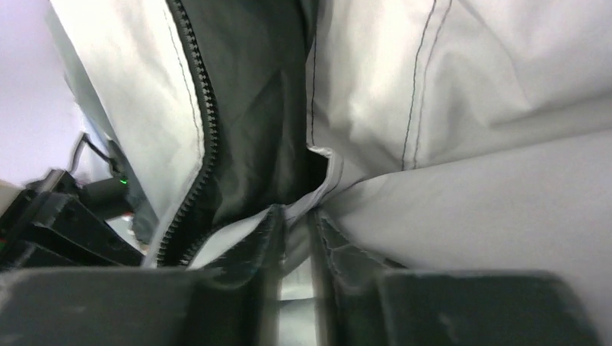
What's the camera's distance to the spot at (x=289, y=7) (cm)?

12.2 cm

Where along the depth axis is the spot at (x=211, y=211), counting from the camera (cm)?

16.8 cm

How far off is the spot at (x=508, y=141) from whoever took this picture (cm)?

10.3 cm

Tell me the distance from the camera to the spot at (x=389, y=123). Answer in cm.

12.7 cm

